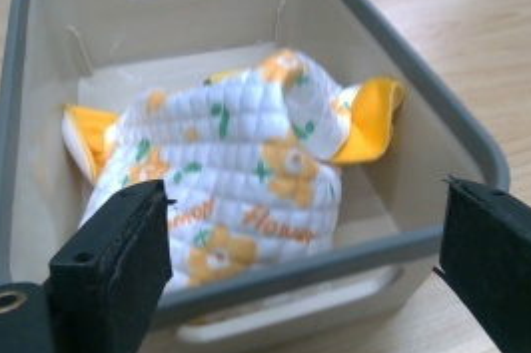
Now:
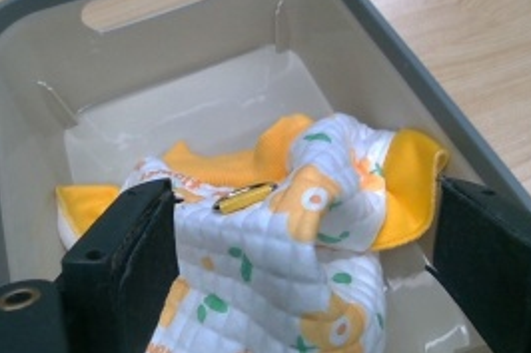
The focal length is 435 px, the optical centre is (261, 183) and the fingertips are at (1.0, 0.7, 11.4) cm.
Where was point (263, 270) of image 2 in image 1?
[238, 114]
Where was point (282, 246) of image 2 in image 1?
[256, 88]
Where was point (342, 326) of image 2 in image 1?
[296, 156]
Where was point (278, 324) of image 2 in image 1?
[244, 157]
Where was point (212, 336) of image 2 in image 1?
[185, 191]
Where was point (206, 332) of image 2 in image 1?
[180, 190]
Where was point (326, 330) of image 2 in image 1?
[283, 155]
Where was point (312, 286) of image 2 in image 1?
[276, 115]
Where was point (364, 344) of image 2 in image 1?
[314, 191]
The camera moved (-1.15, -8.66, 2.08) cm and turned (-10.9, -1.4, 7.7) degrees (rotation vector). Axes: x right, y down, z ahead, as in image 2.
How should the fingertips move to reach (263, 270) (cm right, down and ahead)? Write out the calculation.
Same point in image 1: (238, 114)
Lens distortion: small
Corrected for the turn = (238, 114) rotated by (10.9, 1.4, -7.7) degrees = (233, 29)
Parallax in y = 29 - 270 = -241 px
Pixels from centre = 29 - 183 = -154 px
Depth = (focal length * move down - pixels from centre * move ahead) / parallax = (435 * (-8.66) - (-154) * 2.08) / (-241) = (-3767.1 - (-320.32)) / (-241) = -3446.78 / (-241) = 14.3 cm
Right of the camera = (x - centre x) * depth / focal length = (263 - 261) * 14.3 / 435 = 0.1 cm
Down from the camera = (y - centre y) * depth / focal length = (270 - 183) * 14.3 / 435 = 2.9 cm
Offset = (right, down, depth) - fingertips = (0.1, 2.9, 14.3) - (1.0, 0.7, 11.4) = (-0.9, 2.2, 2.9) cm
Would the fingertips close on that exact spot? no
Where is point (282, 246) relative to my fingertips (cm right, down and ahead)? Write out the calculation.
Same point in image 1: (256, 88)
Lens distortion: small
Corrected for the turn = (256, 88) rotated by (10.9, 1.4, -7.7) degrees = (247, -2)
Parallax in y = -2 - 246 = -248 px
Pixels from centre = -2 - 183 = -185 px
Depth = (focal length * move down - pixels from centre * move ahead) / parallax = (435 * (-8.66) - (-185) * 2.08) / (-248) = (-3767.1 - (-384.8)) / (-248) = -3382.3 / (-248) = 13.6 cm
Right of the camera = (x - centre x) * depth / focal length = (282 - 261) * 13.6 / 435 = 0.7 cm
Down from the camera = (y - centre y) * depth / focal length = (246 - 183) * 13.6 / 435 = 2.0 cm
Offset = (right, down, depth) - fingertips = (0.7, 2.0, 13.6) - (1.0, 0.7, 11.4) = (-0.3, 1.3, 2.2) cm
Would the fingertips close on that exact spot? no
